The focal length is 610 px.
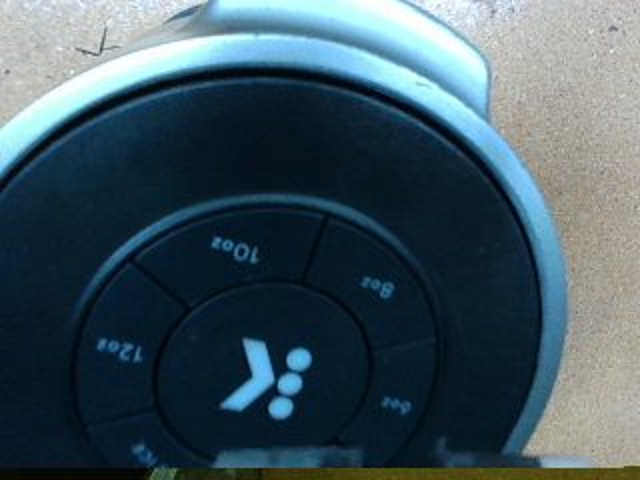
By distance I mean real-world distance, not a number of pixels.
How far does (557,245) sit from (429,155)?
32 millimetres

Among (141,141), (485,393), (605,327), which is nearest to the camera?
(141,141)

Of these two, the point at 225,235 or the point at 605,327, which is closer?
the point at 225,235

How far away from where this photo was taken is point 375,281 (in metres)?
0.109

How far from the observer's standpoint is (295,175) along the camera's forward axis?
3.95 inches

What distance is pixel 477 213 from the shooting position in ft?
0.356

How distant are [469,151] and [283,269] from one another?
38 mm

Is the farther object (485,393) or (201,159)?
(485,393)

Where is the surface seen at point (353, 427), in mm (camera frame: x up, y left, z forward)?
(-37, -4, 119)

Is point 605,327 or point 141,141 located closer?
point 141,141

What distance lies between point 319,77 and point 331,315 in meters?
0.042

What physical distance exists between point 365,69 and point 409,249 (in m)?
0.032

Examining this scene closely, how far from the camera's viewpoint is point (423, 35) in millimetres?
109

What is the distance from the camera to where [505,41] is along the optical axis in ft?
1.350

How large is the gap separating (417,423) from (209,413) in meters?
0.041

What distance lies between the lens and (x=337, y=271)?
0.351 feet

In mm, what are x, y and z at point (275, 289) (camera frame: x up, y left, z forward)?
(-9, 10, 106)

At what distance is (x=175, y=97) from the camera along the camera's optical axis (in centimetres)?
9.2

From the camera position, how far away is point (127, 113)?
0.092 meters

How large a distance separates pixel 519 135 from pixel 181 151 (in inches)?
15.04

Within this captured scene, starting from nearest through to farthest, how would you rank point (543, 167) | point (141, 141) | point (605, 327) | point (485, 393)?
point (141, 141) → point (485, 393) → point (543, 167) → point (605, 327)

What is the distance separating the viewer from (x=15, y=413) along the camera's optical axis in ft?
0.347

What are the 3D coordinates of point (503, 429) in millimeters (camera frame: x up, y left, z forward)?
(-39, -36, 128)
